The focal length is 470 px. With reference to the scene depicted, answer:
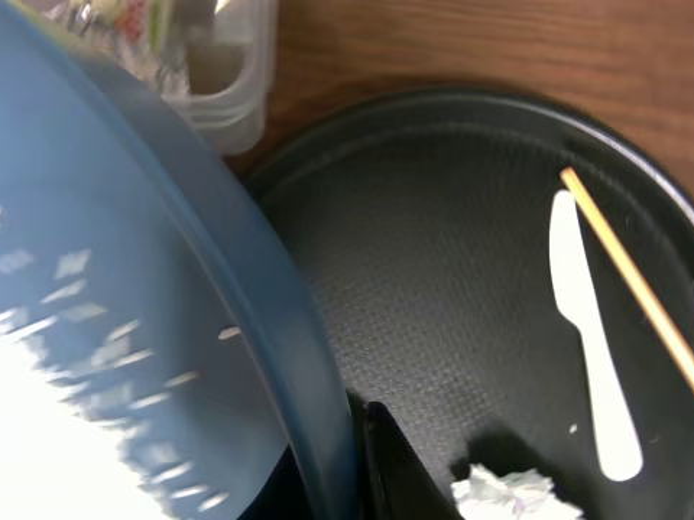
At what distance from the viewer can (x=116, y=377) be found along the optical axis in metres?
0.14

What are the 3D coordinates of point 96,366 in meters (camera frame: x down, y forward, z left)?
(0.032, 0.141, 0.075)

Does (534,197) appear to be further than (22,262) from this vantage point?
Yes

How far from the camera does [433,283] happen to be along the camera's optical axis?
279mm

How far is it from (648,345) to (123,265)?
296 millimetres

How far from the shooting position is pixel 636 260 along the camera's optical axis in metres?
0.29

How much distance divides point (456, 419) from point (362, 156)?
16.5 centimetres

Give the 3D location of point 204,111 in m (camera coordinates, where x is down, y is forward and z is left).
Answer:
(-0.084, 0.266, 0.081)

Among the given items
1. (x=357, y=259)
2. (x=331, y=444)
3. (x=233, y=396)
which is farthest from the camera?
(x=357, y=259)

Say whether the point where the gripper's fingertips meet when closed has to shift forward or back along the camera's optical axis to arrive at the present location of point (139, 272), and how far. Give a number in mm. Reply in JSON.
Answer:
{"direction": "forward", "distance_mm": 37}

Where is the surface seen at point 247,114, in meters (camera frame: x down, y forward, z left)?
(-0.085, 0.275, 0.058)

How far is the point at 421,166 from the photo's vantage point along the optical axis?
0.28m

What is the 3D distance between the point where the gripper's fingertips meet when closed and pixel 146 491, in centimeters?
8.4

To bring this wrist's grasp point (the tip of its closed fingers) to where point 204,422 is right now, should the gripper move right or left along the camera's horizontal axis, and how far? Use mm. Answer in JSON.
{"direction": "left", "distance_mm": 40}

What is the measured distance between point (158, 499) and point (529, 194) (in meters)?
0.25

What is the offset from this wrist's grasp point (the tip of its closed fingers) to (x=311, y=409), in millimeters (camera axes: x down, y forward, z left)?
(-11, -24, 5)

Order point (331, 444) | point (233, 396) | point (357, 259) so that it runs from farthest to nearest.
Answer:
point (357, 259) > point (233, 396) > point (331, 444)

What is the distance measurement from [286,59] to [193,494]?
23.6cm

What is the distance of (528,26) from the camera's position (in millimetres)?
292

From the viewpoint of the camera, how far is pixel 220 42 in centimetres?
27.3

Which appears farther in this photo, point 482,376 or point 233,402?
point 482,376

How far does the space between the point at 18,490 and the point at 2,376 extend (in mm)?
37

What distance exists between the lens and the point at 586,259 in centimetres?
28.4

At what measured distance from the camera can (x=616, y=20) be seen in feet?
0.97

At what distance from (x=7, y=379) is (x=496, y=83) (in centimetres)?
28.5

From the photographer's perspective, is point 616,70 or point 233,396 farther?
point 616,70

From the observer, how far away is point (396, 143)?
0.28m
